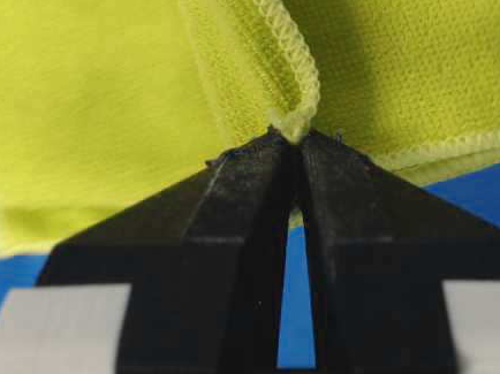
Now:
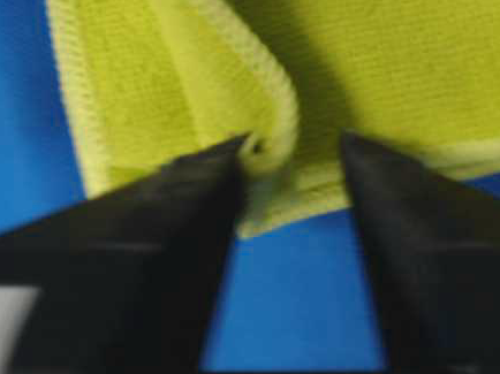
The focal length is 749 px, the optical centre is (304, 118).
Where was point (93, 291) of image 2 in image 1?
on the gripper
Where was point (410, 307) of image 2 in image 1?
on the gripper
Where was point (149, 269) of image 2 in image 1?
on the gripper
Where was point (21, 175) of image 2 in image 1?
out of view
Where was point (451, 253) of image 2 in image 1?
on the gripper
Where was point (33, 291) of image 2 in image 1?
on the gripper
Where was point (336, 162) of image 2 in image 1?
on the gripper
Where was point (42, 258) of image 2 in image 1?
on the gripper
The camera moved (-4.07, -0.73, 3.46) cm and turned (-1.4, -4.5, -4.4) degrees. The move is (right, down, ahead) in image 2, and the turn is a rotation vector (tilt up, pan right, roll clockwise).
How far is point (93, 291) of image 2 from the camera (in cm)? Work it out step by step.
Same point in image 1: it moves with the camera, so can't triangulate
Depth ≈ 7.8 cm
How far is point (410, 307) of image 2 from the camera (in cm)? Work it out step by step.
Same point in image 1: it moves with the camera, so can't triangulate
Depth ≈ 7.7 cm
